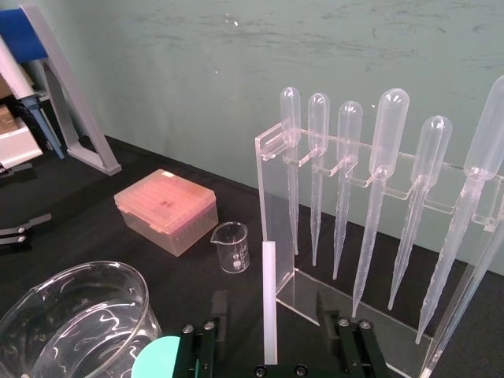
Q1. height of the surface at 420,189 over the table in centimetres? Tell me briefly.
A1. Its height is 17.9 centimeters.

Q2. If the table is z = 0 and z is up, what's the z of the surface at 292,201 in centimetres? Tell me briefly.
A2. It's 12.4 centimeters up.

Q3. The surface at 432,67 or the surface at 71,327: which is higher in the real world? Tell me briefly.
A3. It's the surface at 432,67.

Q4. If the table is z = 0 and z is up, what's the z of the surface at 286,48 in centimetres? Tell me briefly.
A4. Its height is 14.7 centimeters.

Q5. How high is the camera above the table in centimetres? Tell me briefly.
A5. It's 28.7 centimeters up.

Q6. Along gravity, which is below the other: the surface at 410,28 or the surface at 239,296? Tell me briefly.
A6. It's the surface at 239,296.

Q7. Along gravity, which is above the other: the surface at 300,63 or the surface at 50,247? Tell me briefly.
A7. It's the surface at 300,63.

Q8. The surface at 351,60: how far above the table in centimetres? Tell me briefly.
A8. It's 13.3 centimeters up.

